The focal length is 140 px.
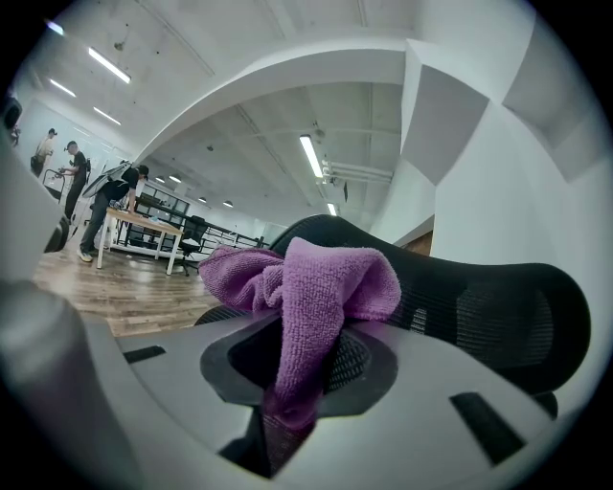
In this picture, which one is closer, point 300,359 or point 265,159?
point 300,359

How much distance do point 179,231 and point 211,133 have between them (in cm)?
263.3

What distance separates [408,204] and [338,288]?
4.485 feet

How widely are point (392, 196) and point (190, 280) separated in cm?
361.0

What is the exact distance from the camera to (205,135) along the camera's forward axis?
281.4cm

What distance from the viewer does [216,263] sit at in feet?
0.37

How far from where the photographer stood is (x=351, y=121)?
5.990 feet

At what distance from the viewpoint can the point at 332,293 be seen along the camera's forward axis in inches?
2.66

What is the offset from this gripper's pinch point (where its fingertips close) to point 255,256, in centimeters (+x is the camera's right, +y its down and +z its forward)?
(-3.1, -4.0, 0.6)

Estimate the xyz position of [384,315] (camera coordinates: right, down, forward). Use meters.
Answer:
(0.053, 0.049, 0.081)

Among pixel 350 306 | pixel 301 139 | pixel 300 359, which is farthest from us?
pixel 301 139

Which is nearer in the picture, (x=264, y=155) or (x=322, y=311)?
(x=322, y=311)

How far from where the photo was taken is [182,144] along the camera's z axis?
10.151ft

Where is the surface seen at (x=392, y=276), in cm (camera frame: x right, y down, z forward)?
(5.9, 2.4, 8.5)

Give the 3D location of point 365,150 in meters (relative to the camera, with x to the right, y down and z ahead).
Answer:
(1.177, -1.690, 2.341)

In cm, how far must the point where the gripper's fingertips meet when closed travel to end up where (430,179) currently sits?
72.8

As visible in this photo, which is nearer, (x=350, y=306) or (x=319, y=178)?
(x=350, y=306)

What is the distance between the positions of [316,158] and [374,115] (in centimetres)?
129.5

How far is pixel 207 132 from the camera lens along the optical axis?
8.902 ft

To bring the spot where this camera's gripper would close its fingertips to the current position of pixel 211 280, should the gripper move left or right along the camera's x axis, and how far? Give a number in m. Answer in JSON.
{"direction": "left", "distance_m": 0.072}

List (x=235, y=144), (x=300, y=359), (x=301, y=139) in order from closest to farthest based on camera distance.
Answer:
(x=300, y=359) < (x=301, y=139) < (x=235, y=144)

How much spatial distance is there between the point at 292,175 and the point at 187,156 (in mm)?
3696

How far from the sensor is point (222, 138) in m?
2.90

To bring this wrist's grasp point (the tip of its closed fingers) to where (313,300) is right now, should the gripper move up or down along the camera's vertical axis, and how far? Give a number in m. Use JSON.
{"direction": "up", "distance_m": 0.024}

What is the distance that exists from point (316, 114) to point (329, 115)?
211 mm

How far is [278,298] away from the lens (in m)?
0.08

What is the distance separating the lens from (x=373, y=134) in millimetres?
1856
